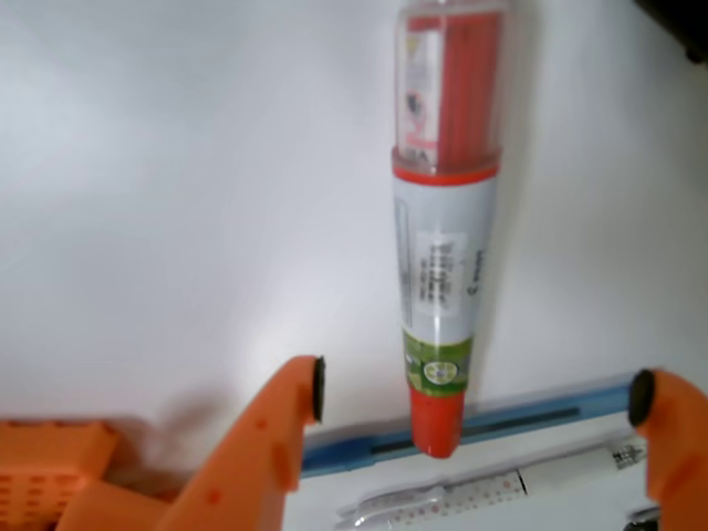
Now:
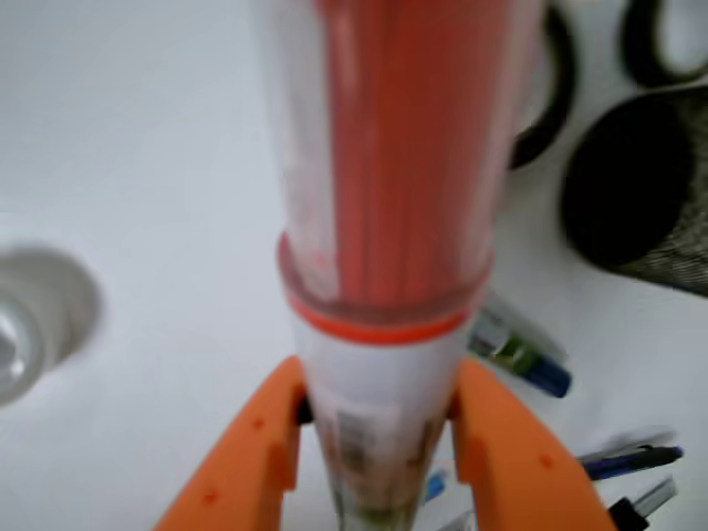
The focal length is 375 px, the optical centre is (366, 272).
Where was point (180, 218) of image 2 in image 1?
out of view
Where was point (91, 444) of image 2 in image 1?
[193, 205]
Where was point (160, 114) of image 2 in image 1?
out of view
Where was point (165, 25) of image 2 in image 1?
out of view
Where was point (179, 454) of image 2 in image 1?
[320, 261]
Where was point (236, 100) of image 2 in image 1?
out of view
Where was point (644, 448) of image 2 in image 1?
out of view
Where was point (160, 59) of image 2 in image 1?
out of view
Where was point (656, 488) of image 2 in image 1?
out of view
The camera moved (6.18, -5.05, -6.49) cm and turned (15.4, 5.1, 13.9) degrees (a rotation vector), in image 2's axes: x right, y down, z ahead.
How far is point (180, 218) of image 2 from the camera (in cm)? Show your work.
Same point in image 1: out of view, so can't triangulate
Depth ≈ 13.7 cm
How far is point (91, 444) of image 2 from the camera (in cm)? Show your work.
Same point in image 1: (193, 205)
Lens distortion: small
Without the rotation = (193, 205) rotated by (-15.4, -5.1, -13.9) degrees = (151, 355)
Disparity in y = 355 - 444 = -89 px
Pixels from centre = 355 - 272 = 83 px
Depth = (focal length · move down - pixels from centre · move ahead) / disparity = (375 · (-5.05) - 83 · (-6.49)) / (-89) = (-1893.75 - (-538.67)) / (-89) = -1355.08 / (-89) = 15.2 cm
